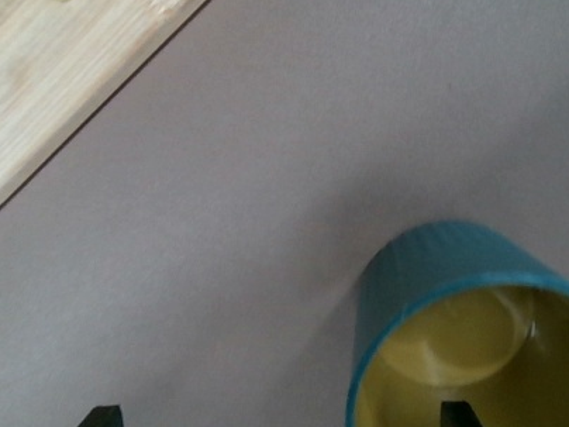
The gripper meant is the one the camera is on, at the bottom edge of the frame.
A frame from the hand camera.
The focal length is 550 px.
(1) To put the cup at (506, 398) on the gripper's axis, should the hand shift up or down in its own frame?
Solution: It's down in the gripper's frame.
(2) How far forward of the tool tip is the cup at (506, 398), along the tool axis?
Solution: Roughly 5 centimeters.
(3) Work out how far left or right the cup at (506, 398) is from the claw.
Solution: Best guess: 9 centimeters right.
